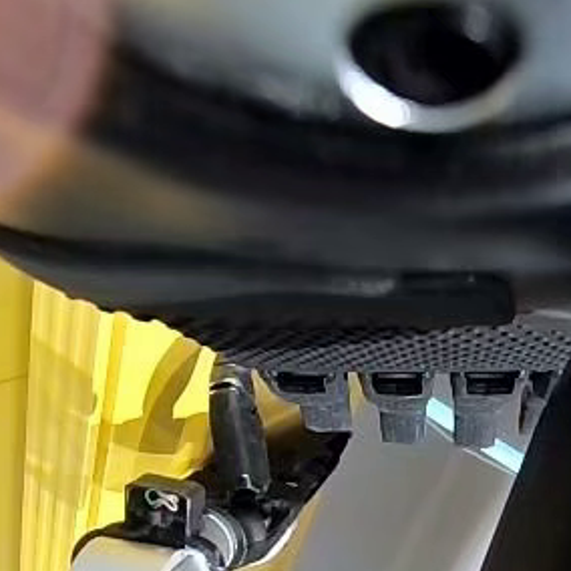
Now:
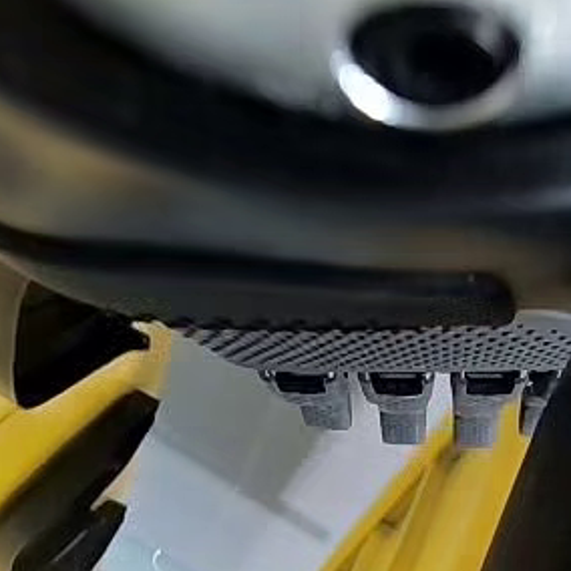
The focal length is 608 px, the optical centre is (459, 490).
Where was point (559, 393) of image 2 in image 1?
on the gripper
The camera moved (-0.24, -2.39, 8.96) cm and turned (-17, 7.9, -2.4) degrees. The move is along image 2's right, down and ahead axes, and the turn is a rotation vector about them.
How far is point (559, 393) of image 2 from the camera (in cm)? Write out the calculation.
In image 1: it moves with the camera, so can't triangulate
Estimated depth ~ 6.4 cm
